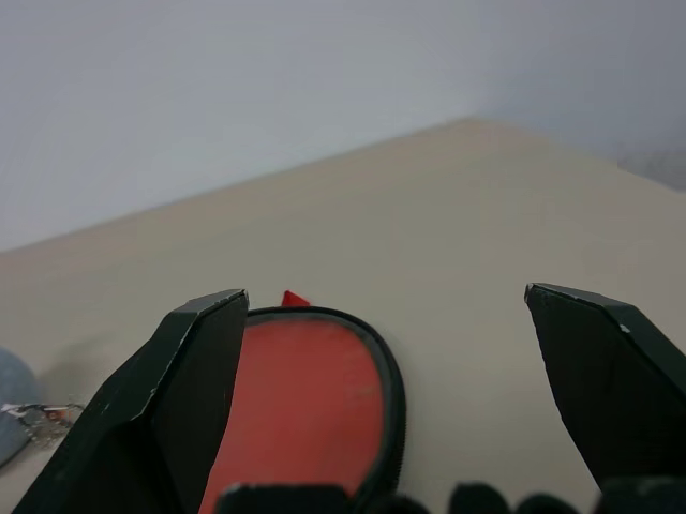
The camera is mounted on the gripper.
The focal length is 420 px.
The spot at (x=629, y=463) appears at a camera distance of 0.067 m.
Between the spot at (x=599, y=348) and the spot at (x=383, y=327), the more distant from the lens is the spot at (x=383, y=327).
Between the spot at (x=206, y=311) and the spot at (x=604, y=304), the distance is 0.072 m.
